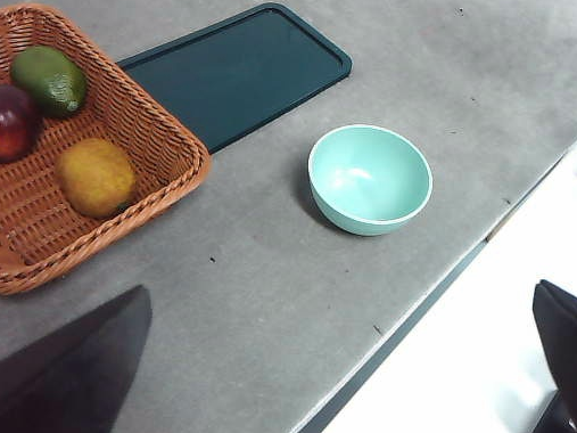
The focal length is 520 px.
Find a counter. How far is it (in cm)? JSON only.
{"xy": [450, 25], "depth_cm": 76.0}
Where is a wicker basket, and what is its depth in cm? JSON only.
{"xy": [166, 132], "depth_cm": 46.5}
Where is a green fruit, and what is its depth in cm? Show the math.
Location: (50, 82)
Endpoints: (23, 51), (79, 108)
Apparent size = sqrt((79 - 23)^2 + (108 - 51)^2) = 80 px
Real size ≈ 7.3 cm
Distance = focal length * real size / apparent size = 520 * 7.3 / 80 = 47.5 cm
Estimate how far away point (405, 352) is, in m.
0.446
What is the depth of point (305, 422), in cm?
39.4
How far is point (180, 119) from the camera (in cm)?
55.2
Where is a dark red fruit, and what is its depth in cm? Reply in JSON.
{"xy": [2, 122], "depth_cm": 43.8}
